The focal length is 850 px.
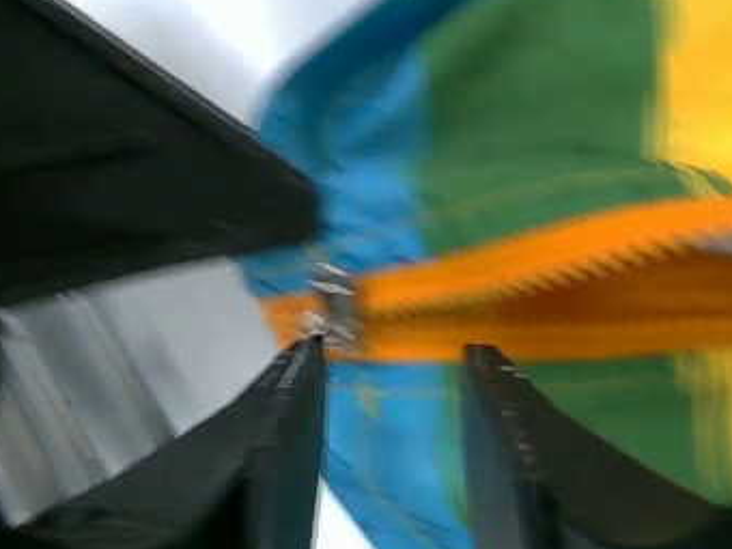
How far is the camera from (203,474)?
0.289 feet

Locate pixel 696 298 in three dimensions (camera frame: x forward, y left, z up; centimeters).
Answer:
(16.5, -6.5, -0.5)

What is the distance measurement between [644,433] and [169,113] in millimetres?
109

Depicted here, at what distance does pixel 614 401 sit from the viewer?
17.0 centimetres

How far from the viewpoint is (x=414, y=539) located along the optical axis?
21.0 centimetres

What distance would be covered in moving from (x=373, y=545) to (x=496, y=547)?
0.420 ft

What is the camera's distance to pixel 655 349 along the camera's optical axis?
0.169 meters

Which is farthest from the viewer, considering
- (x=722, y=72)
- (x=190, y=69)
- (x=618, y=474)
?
(x=190, y=69)

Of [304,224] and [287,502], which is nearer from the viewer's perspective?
[287,502]

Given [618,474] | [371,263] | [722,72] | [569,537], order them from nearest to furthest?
[569,537], [618,474], [722,72], [371,263]

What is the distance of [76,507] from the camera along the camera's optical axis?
0.258 feet

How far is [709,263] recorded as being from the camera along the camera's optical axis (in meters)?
0.163

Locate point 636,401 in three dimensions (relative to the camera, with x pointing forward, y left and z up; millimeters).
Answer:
(169, -54, -25)

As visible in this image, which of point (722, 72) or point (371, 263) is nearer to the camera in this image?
point (722, 72)

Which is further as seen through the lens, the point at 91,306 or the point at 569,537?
the point at 91,306

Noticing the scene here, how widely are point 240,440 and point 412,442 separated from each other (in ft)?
0.331

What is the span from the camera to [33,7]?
0.133m

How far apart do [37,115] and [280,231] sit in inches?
1.86

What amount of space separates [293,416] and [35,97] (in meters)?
0.070

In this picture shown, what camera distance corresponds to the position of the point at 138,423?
0.274 m

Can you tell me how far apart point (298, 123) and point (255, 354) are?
2.98 inches

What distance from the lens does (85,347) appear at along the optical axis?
28.6 cm

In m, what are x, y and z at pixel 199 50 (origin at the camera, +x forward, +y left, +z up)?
(0.258, 0.051, 0.068)
